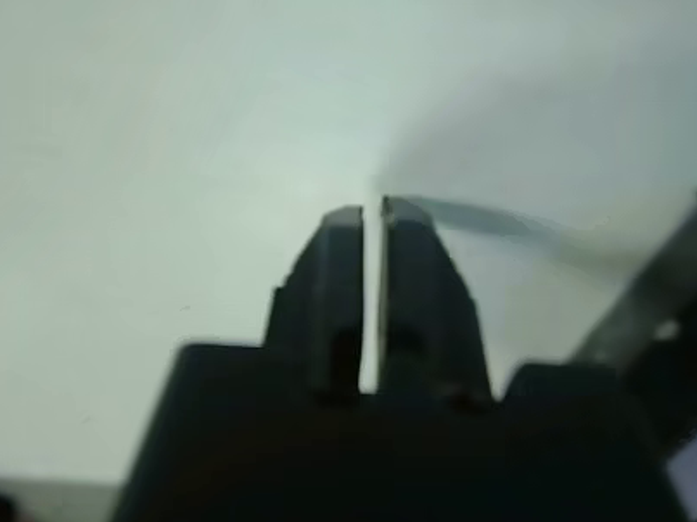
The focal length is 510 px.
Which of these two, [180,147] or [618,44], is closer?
[618,44]

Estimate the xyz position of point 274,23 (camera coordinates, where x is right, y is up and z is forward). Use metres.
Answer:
(-0.018, 0.058, 0.125)

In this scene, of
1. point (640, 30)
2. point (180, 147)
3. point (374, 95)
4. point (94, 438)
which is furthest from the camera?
point (94, 438)

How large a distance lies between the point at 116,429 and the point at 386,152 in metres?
0.19

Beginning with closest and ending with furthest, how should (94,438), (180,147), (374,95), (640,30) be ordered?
(640,30), (374,95), (180,147), (94,438)

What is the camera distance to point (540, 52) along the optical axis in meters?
0.10

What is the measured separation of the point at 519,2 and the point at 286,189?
0.07 metres

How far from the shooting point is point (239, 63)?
0.13 m

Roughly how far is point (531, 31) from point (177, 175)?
10.7 centimetres

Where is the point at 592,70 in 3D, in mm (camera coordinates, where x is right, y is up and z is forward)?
(49, 38, 100)

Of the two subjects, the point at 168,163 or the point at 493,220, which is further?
the point at 168,163

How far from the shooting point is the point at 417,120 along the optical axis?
0.393ft

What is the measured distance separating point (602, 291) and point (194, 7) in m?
0.12

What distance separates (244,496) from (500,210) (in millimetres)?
93

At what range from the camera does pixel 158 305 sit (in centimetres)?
18.7

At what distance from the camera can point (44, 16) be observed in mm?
152

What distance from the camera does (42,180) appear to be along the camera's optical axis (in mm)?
184

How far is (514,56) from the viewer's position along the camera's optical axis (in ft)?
0.34

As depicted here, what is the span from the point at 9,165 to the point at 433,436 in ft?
0.65

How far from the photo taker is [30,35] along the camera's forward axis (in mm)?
158

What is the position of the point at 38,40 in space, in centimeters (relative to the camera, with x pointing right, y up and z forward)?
(-9.4, 6.7, 15.7)

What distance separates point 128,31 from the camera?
0.14 metres
